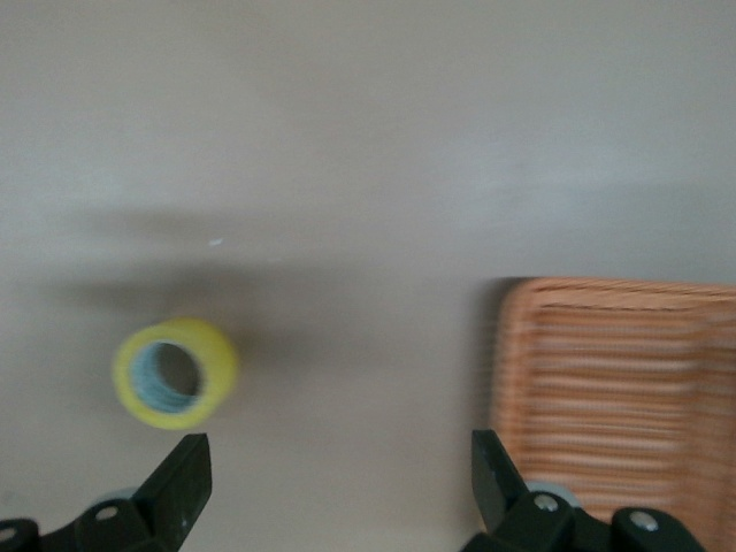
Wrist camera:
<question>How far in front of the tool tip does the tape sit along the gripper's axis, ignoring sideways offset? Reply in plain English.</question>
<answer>The axial distance from the jaws to the tape is 29.4 centimetres.</answer>
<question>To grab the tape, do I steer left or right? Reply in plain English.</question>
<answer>Measured against the claw, the tape lies left.</answer>
